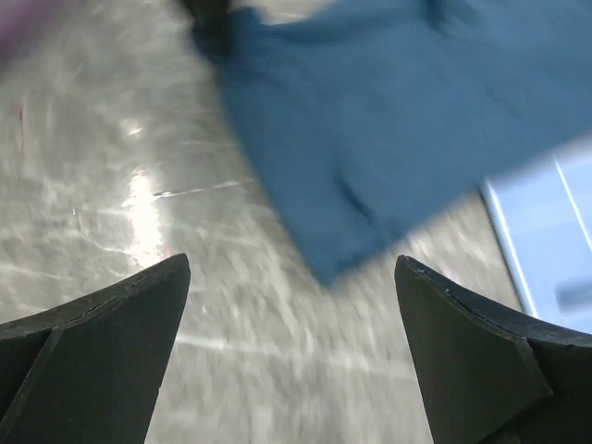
Pixel [354, 52] is how far from the camera?
Answer:
32.5cm
what depth is pixel [239, 42] at
Answer:
31.8cm
Pixel [356, 46] and pixel [136, 369]: which of them is farther from the lens?
Answer:
pixel [356, 46]
Work out which of pixel [17, 191] and pixel [477, 308] is closer to the camera.
Answer:
pixel [477, 308]
